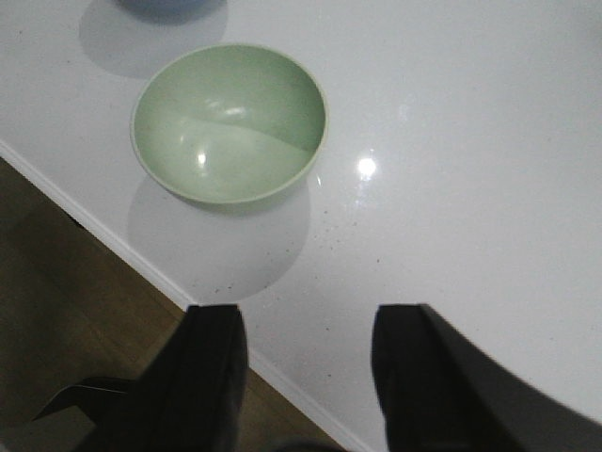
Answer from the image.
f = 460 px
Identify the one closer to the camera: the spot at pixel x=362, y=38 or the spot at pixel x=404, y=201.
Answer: the spot at pixel x=404, y=201
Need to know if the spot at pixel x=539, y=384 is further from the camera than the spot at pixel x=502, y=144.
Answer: no
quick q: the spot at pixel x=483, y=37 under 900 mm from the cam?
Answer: yes
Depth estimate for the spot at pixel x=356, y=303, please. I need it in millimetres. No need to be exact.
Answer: 320 mm
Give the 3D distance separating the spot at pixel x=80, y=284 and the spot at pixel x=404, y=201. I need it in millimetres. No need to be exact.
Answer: 1069 mm
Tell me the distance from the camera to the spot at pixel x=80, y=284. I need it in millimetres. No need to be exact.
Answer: 1193 mm
